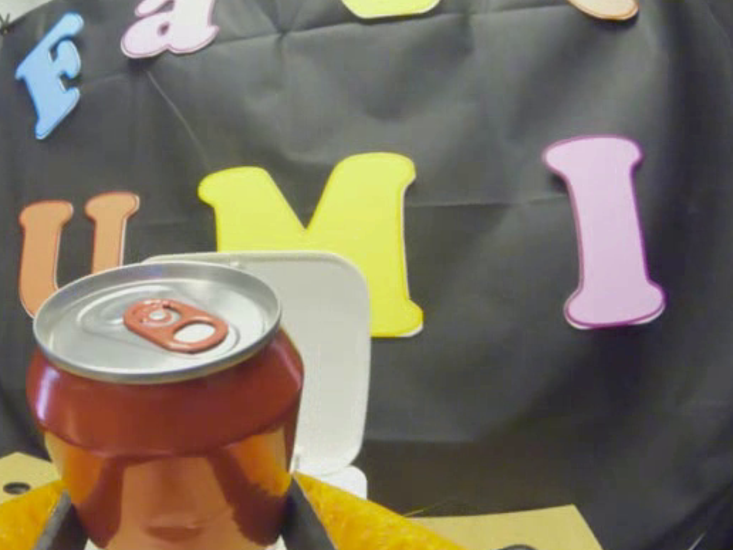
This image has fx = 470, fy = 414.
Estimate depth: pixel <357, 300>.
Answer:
The depth is 0.318 meters.
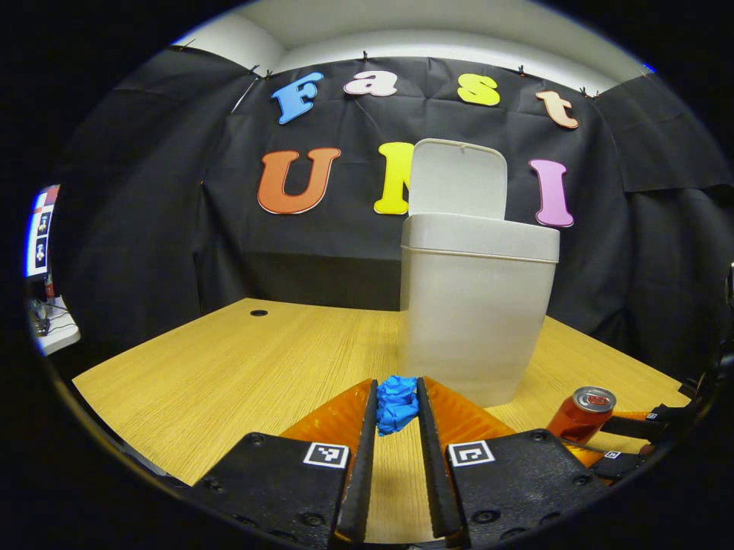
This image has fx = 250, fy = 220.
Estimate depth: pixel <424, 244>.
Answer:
The depth is 0.224 meters.
